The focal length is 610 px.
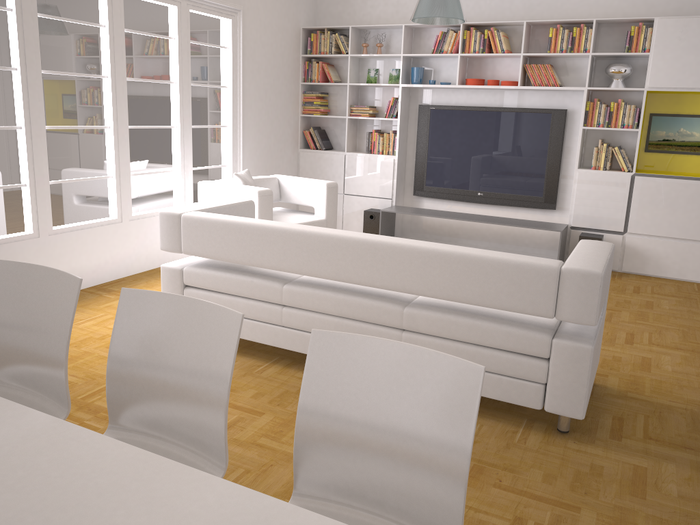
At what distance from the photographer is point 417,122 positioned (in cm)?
722

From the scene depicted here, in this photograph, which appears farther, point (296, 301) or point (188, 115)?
point (188, 115)

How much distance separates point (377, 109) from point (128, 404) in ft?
19.7

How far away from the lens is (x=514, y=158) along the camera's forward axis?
22.0ft

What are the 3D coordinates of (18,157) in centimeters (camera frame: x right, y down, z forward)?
(-239, -67, 437)

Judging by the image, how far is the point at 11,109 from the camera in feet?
14.0

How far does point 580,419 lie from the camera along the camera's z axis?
286cm

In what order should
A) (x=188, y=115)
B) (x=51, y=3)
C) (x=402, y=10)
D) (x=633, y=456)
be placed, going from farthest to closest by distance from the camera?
(x=402, y=10), (x=188, y=115), (x=51, y=3), (x=633, y=456)

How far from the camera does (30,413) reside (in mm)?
1544

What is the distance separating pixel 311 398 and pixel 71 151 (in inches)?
155

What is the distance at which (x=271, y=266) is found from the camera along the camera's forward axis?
3.50 metres

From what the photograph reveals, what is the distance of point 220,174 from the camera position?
6.44 metres

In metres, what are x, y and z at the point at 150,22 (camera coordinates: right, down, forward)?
(-1.74, -1.99, 5.30)

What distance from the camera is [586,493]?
98.7 inches

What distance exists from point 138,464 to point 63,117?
402 centimetres

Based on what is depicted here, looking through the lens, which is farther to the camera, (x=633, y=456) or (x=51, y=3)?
(x=51, y=3)

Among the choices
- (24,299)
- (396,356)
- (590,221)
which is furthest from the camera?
(590,221)

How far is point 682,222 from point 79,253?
18.1ft

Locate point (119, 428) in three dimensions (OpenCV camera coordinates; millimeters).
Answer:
(-740, 574, 1951)

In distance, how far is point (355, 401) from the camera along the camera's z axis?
1579 millimetres

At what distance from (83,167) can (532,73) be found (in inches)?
176

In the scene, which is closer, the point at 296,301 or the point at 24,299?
the point at 24,299

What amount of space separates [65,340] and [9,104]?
298cm
